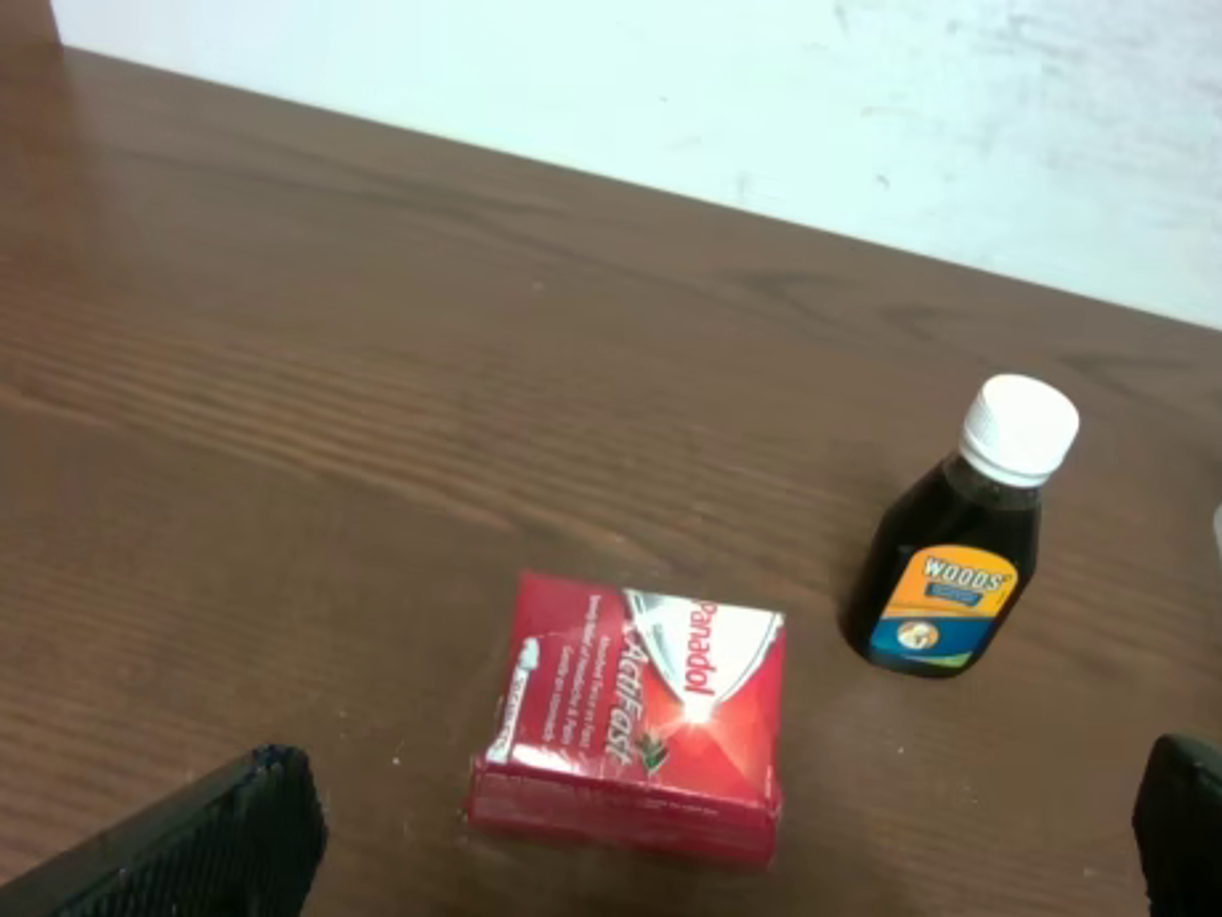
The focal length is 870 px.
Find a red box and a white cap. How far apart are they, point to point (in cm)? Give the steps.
Red box: pixel (628, 758), depth ≈ 23.1 cm
White cap: pixel (1024, 415), depth ≈ 25.1 cm
Difference across the image ≈ 14.7 cm
Depth difference = 25.1 − 23.1 = 2.0 cm
Distance = √(difference across the image² + depth difference²) = √(14.7² + 2.0²) = 14.8 cm
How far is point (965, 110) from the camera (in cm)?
53.5
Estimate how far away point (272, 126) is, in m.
0.570
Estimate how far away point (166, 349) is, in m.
0.375
